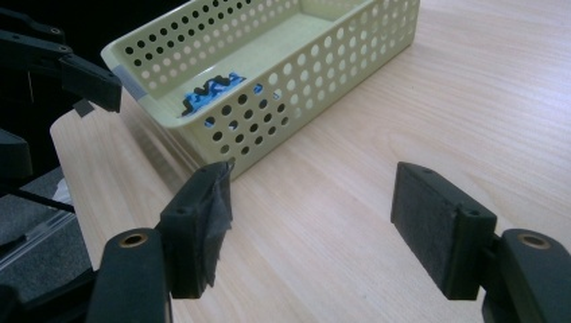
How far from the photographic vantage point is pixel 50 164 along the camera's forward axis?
3.846 ft

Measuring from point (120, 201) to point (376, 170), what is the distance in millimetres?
237

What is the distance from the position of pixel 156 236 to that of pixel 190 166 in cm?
23.1

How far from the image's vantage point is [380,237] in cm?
20.0

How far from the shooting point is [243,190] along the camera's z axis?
0.253m

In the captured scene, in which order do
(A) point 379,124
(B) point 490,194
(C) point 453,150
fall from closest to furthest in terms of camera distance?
1. (B) point 490,194
2. (C) point 453,150
3. (A) point 379,124

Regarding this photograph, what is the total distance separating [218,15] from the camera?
1.245 feet

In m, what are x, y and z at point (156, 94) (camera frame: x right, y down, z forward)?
(-0.162, -0.085, 0.371)

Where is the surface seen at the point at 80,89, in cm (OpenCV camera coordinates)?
(-13.5, -4.7, 19.1)

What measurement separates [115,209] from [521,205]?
0.326 meters

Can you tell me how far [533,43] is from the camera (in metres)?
0.286

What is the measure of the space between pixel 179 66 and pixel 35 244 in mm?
1204

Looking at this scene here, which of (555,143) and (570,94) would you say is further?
(570,94)

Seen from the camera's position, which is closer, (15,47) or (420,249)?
(420,249)

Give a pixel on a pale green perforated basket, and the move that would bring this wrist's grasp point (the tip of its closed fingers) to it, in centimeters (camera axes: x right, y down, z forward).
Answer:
(317,61), offset (1.8, -9.1, 13.4)

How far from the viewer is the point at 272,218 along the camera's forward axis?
0.750 feet

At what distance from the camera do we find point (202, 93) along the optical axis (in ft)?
1.042

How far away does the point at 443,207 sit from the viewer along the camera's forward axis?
0.239 ft
